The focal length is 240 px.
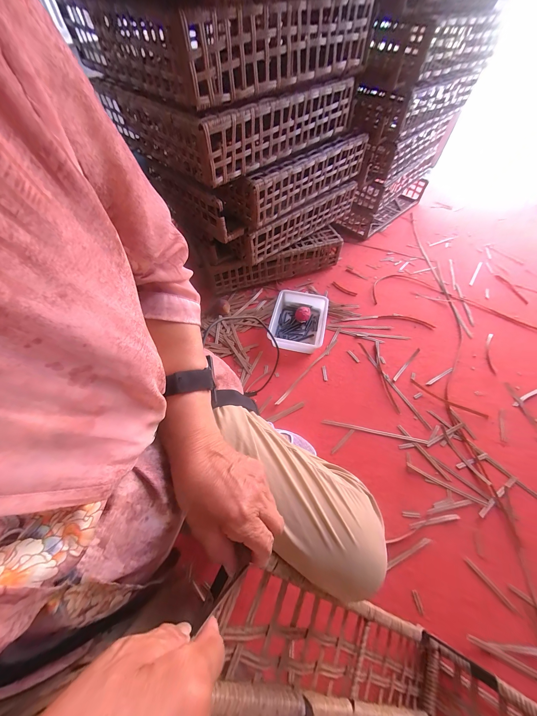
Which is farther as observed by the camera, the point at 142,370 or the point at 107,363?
the point at 142,370

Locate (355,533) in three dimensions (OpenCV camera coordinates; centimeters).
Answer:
(10.5, 21.2, 29.1)

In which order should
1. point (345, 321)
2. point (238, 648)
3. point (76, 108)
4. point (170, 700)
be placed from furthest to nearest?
point (345, 321), point (238, 648), point (76, 108), point (170, 700)

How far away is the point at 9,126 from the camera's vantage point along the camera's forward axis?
4.20 inches

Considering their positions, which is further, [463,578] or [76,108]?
[463,578]

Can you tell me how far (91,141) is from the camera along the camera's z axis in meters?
0.154

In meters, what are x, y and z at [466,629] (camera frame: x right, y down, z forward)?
(0.435, 0.596, 0.529)

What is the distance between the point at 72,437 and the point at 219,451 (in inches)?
5.33

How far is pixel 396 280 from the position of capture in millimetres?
1178

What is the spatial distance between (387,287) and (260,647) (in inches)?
48.82

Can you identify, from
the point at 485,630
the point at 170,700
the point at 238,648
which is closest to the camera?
the point at 170,700

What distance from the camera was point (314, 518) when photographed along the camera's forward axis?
0.289m

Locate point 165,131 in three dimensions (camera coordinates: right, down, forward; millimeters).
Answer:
(-266, -588, 626)

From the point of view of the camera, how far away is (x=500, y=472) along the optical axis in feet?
2.321

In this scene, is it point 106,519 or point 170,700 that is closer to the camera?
point 170,700

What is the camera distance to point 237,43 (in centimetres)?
49.5

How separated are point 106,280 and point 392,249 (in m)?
1.457

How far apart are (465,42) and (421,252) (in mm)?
770

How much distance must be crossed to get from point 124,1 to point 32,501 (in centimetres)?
87.2

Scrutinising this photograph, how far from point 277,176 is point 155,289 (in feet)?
2.323

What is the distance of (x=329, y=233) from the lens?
1109mm

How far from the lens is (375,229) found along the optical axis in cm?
136.0

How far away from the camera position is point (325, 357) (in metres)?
0.932
